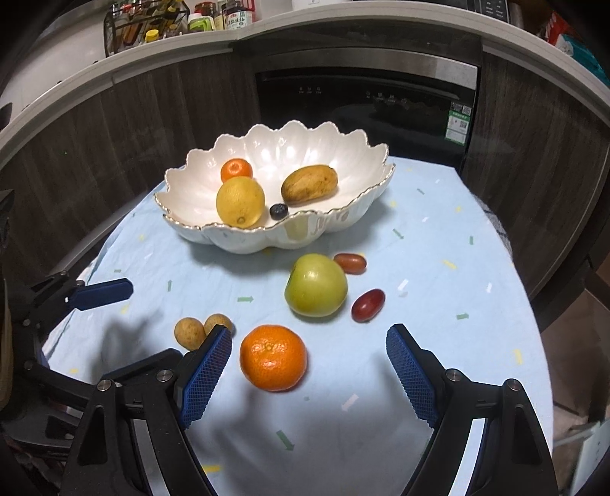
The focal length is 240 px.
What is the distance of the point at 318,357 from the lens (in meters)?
0.162

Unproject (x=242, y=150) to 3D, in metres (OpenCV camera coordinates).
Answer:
(-0.108, -0.183, 0.341)

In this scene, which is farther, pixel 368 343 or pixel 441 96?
pixel 441 96

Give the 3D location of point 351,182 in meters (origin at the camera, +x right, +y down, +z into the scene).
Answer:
(0.057, -0.106, 0.296)

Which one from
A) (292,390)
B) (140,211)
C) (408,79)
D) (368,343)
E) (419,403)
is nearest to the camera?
(419,403)

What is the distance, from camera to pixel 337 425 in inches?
4.96

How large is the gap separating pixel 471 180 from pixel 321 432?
51.2cm

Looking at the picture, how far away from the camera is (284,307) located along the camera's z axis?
194 millimetres

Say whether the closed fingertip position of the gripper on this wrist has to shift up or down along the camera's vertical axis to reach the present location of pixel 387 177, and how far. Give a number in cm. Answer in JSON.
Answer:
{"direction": "up", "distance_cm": 12.0}

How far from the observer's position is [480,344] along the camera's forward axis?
5.83 inches

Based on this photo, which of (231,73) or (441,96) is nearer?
(441,96)

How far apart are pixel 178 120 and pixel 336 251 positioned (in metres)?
0.571

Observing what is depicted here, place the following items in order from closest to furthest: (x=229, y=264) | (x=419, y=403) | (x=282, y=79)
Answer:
(x=419, y=403), (x=229, y=264), (x=282, y=79)

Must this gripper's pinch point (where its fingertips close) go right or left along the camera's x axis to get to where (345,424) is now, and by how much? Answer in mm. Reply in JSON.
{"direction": "right", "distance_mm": 23}

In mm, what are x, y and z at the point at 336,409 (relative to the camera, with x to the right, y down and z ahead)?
(18, 98, 134)

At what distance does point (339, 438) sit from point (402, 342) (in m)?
0.084

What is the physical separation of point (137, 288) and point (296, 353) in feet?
0.658

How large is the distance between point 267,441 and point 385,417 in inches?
3.15

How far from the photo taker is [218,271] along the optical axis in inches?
8.86

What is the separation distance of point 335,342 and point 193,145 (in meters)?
0.644

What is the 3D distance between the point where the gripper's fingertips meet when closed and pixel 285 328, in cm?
2.6

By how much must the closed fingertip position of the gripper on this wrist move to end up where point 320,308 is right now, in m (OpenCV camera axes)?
(0.007, -0.004, 0.035)

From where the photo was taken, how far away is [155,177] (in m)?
0.501

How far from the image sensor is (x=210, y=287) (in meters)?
0.211

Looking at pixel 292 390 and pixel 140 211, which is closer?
pixel 292 390

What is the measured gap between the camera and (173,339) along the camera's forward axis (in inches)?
6.80

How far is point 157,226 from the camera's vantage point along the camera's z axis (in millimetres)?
281
